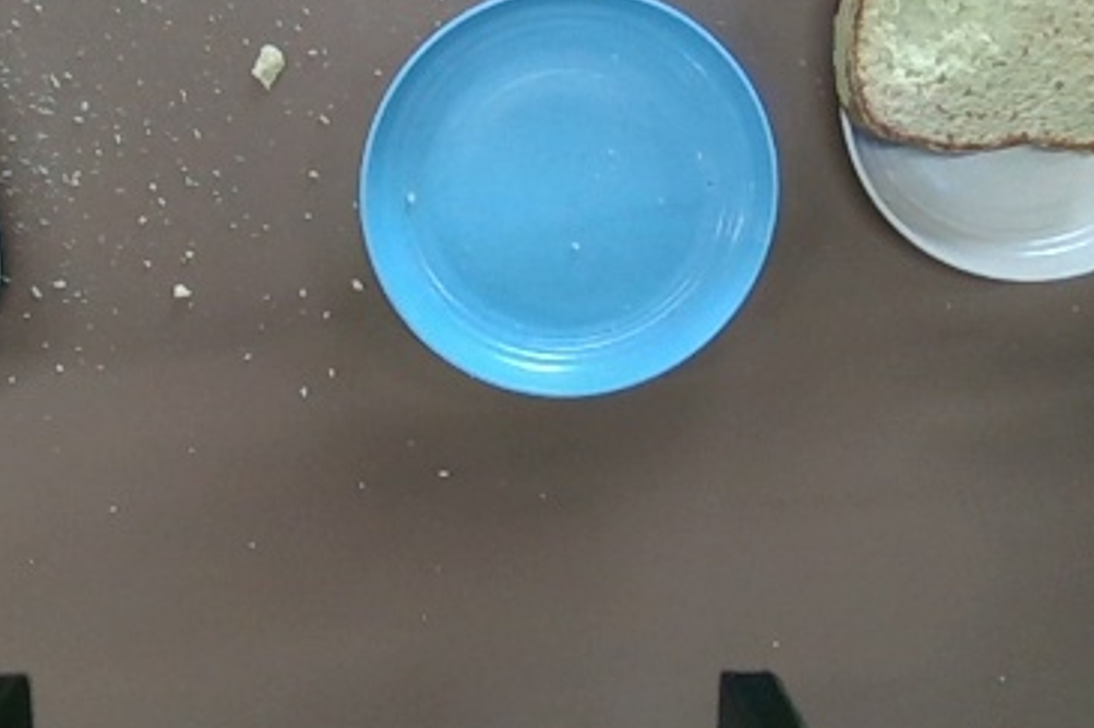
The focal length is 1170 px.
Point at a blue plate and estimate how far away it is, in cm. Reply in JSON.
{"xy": [567, 199], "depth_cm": 56.8}
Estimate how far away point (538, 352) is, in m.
0.58
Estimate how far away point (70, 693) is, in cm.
63.3
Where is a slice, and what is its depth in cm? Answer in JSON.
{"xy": [987, 13], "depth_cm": 52.0}
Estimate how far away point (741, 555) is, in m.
0.61
